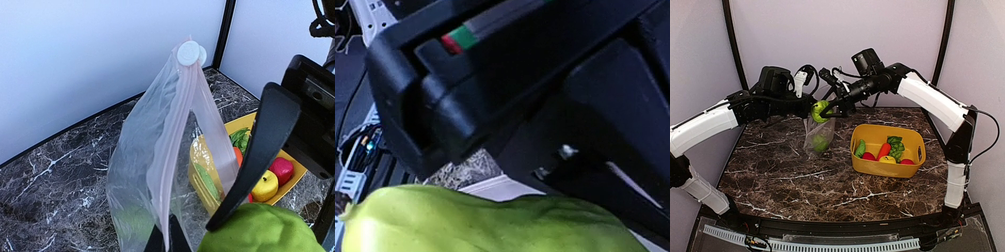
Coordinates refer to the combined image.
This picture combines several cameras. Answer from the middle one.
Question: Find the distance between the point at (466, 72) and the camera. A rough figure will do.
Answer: 7 cm

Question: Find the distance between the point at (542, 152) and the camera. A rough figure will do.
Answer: 10 cm

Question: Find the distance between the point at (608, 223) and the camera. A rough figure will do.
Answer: 9 cm

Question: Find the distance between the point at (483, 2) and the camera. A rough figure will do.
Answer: 7 cm

